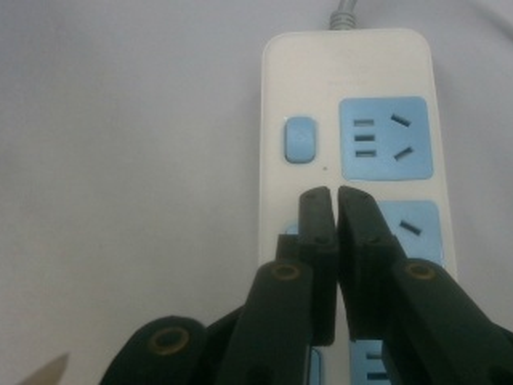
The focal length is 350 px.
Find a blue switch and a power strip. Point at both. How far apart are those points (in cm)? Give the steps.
Blue switch: pixel (302, 125), depth ≈ 13.5 cm
Power strip: pixel (351, 135), depth ≈ 13.5 cm
Gap in the image plane ≈ 2.0 cm
Depth gap = 13.5 - 13.5 = 0.0 cm
Distance = sqrt(gap in the image plane^2 + depth gap^2) = sqrt(2.0^2 + 0.0^2) = 2.0 cm
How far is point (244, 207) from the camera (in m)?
0.160
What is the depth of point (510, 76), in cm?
17.1
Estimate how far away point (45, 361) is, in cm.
14.7
